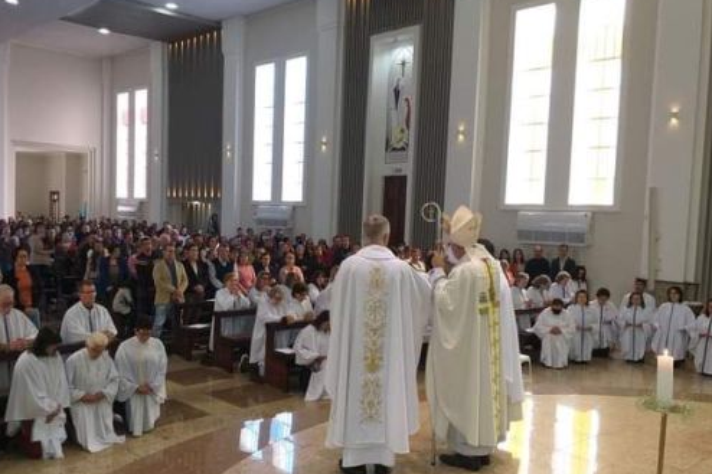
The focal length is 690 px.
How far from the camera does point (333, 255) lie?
12966 millimetres

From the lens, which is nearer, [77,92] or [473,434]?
[473,434]

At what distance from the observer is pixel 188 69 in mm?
20755

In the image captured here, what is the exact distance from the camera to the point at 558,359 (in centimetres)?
932

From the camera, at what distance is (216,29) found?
1978cm

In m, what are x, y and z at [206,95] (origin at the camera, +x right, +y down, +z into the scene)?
(-4.44, -4.21, 20.20)

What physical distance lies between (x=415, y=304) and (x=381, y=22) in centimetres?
1179

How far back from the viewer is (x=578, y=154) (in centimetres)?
1253

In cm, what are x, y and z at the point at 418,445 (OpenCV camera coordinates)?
(49, 164, 545)

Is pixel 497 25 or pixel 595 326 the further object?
pixel 497 25

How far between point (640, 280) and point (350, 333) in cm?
735

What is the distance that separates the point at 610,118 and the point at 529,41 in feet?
7.34

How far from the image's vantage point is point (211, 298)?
1013cm

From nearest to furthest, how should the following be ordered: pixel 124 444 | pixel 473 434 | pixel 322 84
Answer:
pixel 473 434 < pixel 124 444 < pixel 322 84

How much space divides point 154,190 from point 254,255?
11869mm

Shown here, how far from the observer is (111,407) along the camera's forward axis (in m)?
5.84

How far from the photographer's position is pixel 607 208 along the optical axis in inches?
470

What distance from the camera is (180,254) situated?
10.5 meters

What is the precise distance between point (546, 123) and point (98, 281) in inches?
329

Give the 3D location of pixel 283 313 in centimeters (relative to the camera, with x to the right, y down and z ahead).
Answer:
(-87, 91, 821)

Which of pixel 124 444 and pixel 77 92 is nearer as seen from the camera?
pixel 124 444

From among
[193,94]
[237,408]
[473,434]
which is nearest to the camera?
[473,434]

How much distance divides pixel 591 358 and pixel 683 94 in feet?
14.2
